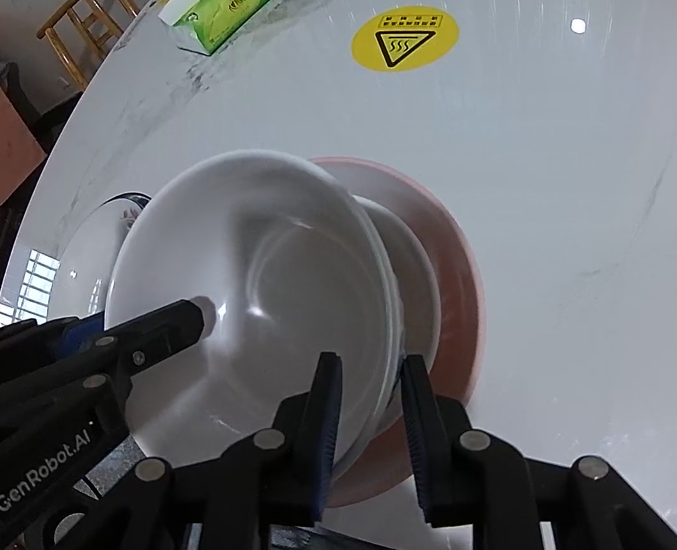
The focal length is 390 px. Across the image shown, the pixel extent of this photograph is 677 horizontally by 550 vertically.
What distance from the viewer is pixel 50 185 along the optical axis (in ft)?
1.597

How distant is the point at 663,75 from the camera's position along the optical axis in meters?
0.199

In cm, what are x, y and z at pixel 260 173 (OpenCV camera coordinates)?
(-2.8, -3.6, 13.6)

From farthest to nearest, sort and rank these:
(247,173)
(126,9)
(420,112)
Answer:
(126,9) > (420,112) > (247,173)

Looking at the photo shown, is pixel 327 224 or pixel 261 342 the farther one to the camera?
pixel 261 342

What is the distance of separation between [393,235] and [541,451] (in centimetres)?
14.3

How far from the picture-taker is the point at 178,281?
0.518ft

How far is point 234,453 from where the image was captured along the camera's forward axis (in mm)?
74

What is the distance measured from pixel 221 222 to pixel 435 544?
20.1 cm

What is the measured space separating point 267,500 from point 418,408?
44mm

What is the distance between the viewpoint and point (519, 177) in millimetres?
225

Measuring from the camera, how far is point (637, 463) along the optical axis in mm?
150

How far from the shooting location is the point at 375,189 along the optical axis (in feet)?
0.521

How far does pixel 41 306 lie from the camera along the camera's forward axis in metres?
0.393

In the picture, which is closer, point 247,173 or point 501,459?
point 501,459

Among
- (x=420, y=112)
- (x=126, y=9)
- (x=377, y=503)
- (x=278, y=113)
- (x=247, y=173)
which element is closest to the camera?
(x=247, y=173)

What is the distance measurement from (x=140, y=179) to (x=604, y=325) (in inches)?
16.70

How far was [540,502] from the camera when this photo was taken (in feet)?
0.199

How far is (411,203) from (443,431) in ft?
0.311

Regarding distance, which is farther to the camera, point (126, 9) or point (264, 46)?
point (126, 9)

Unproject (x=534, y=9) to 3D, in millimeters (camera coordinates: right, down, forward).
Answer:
(173, -239, 261)

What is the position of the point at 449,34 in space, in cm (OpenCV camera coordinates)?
(9.3, -20.8, 28.3)

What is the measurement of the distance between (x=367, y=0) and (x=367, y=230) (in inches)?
13.78
